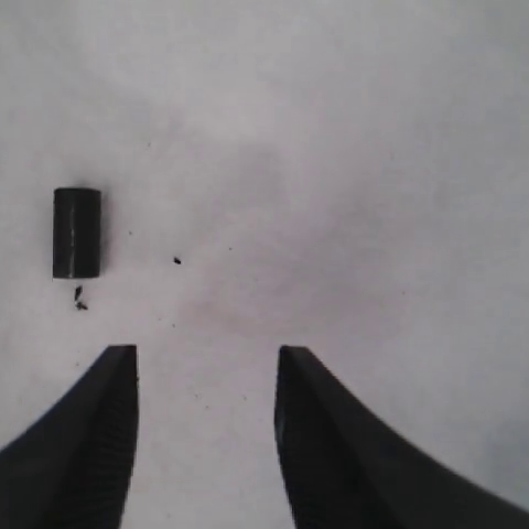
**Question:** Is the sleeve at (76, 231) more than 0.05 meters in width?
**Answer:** No.

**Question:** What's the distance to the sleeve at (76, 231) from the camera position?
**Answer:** 8.9 inches.

